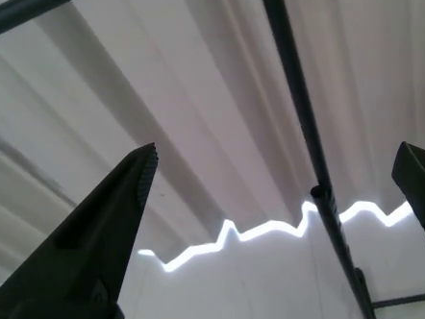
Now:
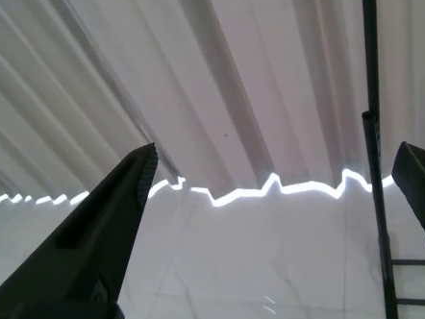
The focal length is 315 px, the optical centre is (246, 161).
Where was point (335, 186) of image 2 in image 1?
[295, 224]
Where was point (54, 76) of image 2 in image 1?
out of view
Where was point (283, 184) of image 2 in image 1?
[240, 230]
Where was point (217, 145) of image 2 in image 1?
[156, 204]
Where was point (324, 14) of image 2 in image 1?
[246, 49]
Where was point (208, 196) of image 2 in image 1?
[156, 260]
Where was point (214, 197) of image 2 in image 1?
[165, 261]
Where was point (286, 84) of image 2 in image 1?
[219, 129]
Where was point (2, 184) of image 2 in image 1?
out of view
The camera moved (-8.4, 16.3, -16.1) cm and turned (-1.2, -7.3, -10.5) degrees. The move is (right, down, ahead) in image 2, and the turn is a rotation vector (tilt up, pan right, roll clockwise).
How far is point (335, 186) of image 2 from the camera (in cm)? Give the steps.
Match in image 1: (295, 224)
Lens distortion: small
With the camera's turn undone = (295, 224) rotated by (1.2, 7.3, 10.5) degrees = (324, 230)
Disparity in y = 230 - 186 = 44 px
Pixels from centre = 230 - 161 = 69 px
Depth = (focal length * move down - pixels from centre * move ahead) / disparity = (315 * 16.3 - 69 * (-16.1)) / 44 = (5134.5 - (-1110.9)) / 44 = 6245.4 / 44 = 141.9 cm
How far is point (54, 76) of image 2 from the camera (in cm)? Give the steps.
Match in image 1: out of view, so can't triangulate
Depth ≈ 136.6 cm
